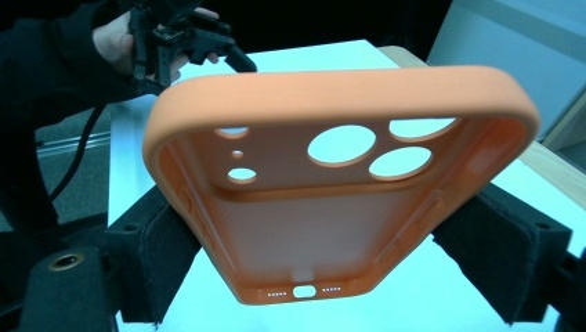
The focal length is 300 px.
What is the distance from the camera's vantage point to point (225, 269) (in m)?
0.113

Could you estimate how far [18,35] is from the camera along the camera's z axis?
32.3 centimetres

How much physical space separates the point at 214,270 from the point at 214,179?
0.749 feet

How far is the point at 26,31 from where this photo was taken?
323mm

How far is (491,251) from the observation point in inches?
2.86

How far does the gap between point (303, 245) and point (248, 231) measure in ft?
0.086

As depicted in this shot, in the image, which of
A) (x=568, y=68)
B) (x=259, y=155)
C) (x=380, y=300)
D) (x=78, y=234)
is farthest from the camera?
(x=568, y=68)

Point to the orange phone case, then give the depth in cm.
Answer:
[332,187], 7.9 cm

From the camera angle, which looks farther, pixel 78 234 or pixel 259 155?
pixel 78 234

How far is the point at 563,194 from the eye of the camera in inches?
14.06

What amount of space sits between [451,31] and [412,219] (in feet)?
5.711

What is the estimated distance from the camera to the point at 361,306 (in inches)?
10.10

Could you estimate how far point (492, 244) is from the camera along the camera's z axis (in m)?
0.072

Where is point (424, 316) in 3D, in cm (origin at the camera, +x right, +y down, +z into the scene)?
(11.3, 12.7, 25.3)

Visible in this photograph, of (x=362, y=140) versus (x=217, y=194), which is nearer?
(x=217, y=194)

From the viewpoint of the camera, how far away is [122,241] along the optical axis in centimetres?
6.1

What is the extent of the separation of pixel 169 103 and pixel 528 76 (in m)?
1.621

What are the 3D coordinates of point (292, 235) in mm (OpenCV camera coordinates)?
(0, 23, 100)
